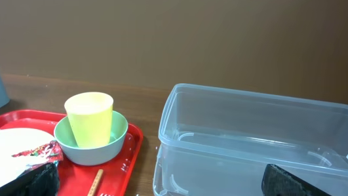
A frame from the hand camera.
point [53, 29] distance to camera	57.0cm
point-to-point distance point [53, 29]–point [236, 134]	54.9cm
Euclidean distance point [6, 8] to the green bowl at [91, 155]	53.0cm
farther one between point [6, 8] and the green bowl at [91, 155]	Point [6, 8]
distance from camera to point [280, 195]	8.5cm
closer: point [148, 143] or point [195, 25]	Point [148, 143]
